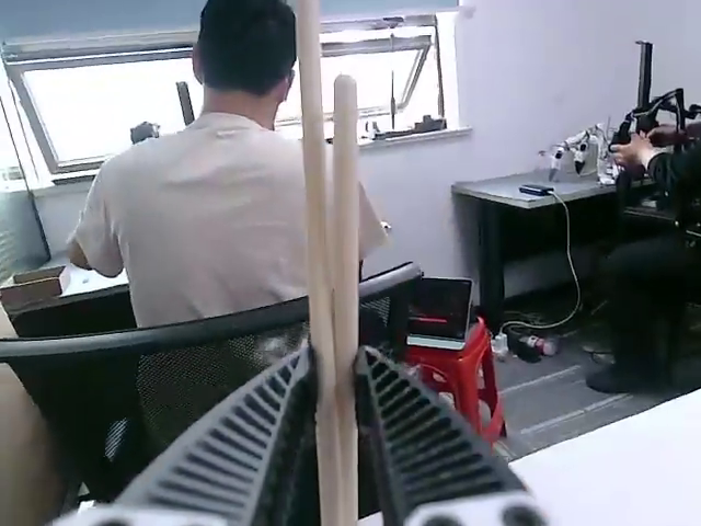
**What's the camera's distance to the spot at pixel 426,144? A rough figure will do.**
Roughly 94 inches.

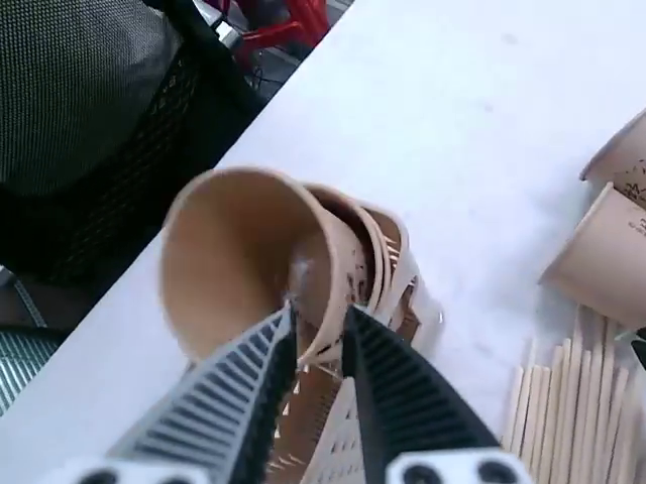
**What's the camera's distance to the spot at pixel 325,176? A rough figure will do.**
Roughly 16 inches.

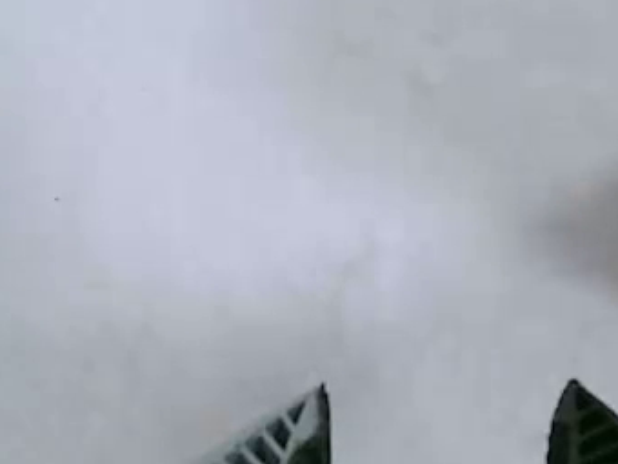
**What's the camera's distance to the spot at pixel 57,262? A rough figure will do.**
Roughly 9 inches.

